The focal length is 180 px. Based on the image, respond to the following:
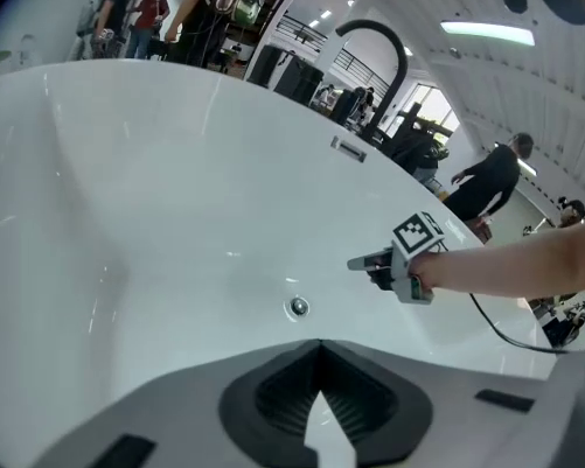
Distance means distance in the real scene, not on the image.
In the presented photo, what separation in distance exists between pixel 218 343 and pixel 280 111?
0.51m

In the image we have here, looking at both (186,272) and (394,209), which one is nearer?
(186,272)

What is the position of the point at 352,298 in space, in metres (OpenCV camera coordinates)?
(0.213, 0.232, 0.588)

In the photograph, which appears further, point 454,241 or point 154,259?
point 454,241

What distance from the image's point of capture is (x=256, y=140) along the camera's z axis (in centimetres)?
34.7

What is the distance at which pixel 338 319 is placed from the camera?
0.51m

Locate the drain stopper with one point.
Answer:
[297,307]

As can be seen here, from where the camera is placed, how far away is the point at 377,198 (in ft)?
1.67

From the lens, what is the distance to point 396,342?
49.7 centimetres

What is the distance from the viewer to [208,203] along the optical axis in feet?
1.29

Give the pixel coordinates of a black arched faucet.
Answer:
(401, 64)

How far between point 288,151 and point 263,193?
0.11m

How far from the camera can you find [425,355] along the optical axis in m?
0.47

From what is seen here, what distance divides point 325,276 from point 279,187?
0.33 meters

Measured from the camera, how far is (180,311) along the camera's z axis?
0.37m

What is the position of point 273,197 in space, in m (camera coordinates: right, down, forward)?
(-0.045, -0.087, 0.427)

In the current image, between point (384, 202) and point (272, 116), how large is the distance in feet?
1.35

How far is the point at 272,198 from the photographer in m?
0.43
